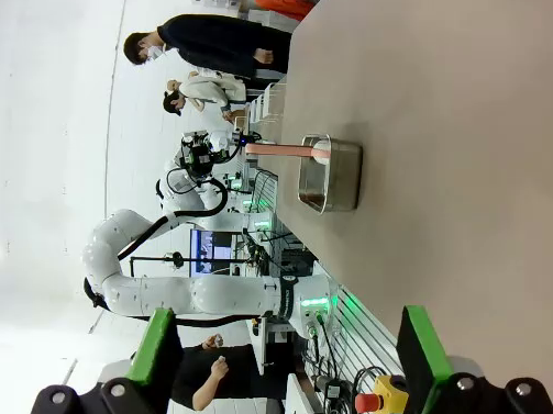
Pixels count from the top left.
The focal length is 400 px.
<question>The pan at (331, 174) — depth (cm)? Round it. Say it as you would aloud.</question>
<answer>Fifty-nine centimetres</answer>
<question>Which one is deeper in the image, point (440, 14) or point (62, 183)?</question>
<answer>Point (62, 183)</answer>
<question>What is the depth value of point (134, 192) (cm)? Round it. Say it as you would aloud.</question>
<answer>Four hundred sixty-seven centimetres</answer>
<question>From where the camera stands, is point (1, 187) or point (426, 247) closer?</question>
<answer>Point (426, 247)</answer>
